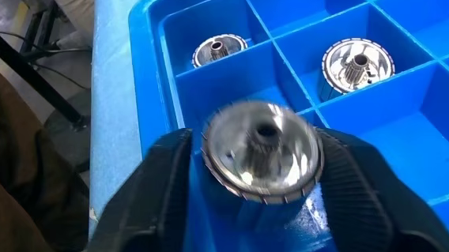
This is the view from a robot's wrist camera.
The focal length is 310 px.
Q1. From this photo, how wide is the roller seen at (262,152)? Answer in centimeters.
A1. 3.5 cm.

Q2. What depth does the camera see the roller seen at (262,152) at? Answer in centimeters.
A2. 8.9 cm.

